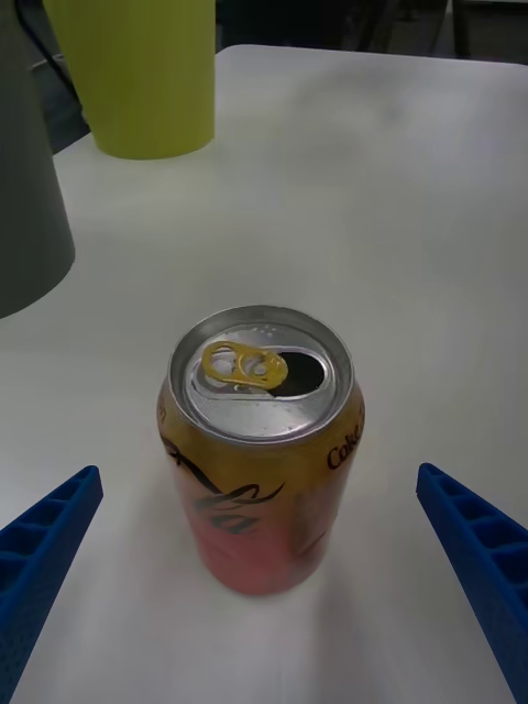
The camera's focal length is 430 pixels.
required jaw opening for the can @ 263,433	6.2 cm
